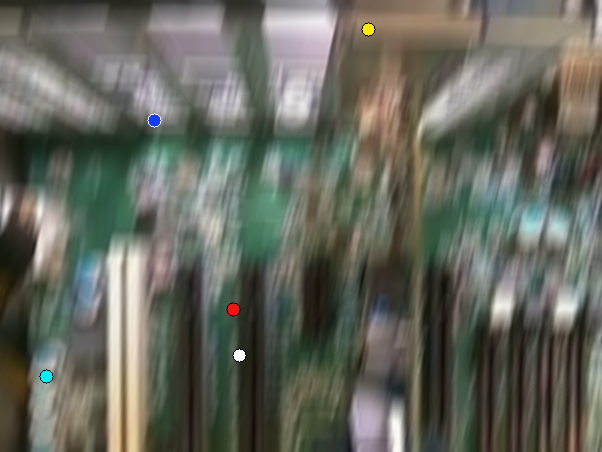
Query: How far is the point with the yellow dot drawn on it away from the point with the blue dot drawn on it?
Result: 0.113 m
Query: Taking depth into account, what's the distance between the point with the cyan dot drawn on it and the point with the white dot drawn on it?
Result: 0.063 m
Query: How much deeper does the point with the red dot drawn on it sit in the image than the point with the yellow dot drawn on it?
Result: 0.105 m
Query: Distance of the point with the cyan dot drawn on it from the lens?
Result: 0.227 m
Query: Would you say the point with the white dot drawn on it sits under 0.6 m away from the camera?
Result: Yes
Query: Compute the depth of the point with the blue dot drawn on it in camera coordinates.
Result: 0.225 m
